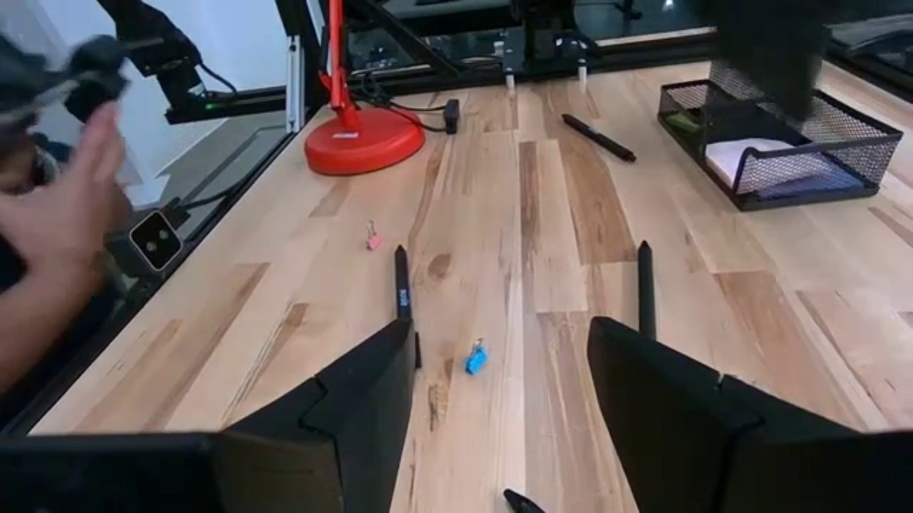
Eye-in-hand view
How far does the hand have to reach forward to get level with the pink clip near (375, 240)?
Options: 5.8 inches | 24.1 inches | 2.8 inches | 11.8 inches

11.8 inches

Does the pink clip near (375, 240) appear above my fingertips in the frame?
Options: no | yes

yes

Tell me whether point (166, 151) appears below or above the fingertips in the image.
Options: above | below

above

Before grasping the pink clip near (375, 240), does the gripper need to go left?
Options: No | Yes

Yes

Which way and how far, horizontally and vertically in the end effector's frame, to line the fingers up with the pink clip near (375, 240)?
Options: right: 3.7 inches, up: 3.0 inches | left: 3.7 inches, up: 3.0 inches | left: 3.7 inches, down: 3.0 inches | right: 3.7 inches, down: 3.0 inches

left: 3.7 inches, down: 3.0 inches

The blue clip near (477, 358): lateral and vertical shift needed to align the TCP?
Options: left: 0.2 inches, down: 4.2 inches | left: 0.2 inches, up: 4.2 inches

left: 0.2 inches, down: 4.2 inches

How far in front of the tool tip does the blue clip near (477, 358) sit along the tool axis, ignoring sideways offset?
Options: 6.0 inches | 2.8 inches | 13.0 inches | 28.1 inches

6.0 inches

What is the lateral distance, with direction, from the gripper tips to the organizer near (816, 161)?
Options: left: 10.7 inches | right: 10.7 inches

right: 10.7 inches

